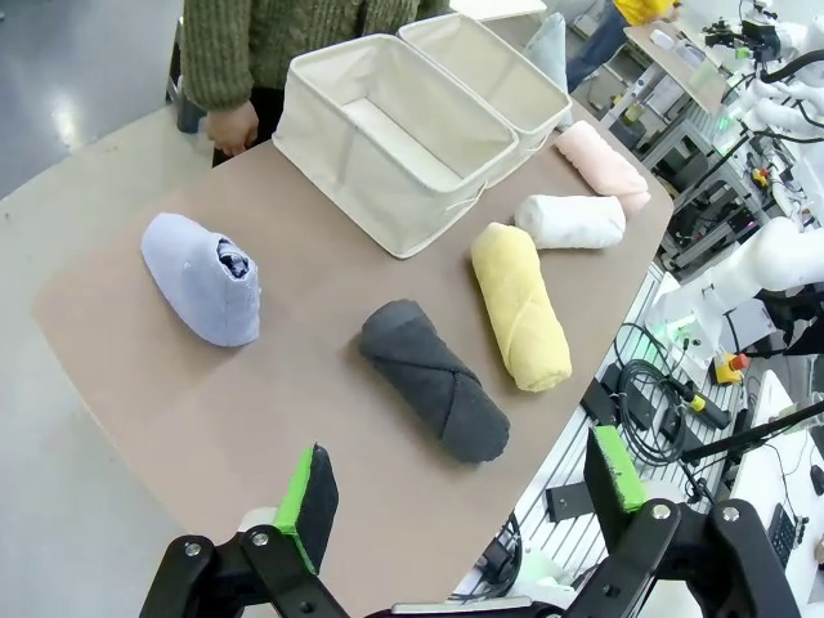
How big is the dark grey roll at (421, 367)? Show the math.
Actual size: about 20.8 cm
Edge pixels: (376, 312), (494, 458)
Size in pixels = sqrt((494 - 376)^2 + (458 - 312)^2) = 188 px
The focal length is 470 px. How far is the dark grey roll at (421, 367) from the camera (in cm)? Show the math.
Depth = focal length * actual size / size in pixels = 470 * 20.8 / 188 = 52.0 cm
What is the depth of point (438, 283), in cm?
64.0
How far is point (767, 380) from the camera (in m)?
1.032
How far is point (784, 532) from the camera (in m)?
0.787
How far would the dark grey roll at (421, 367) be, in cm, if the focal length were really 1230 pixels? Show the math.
Depth = focal length * actual size / size in pixels = 1230 * 20.8 / 188 = 136.1 cm
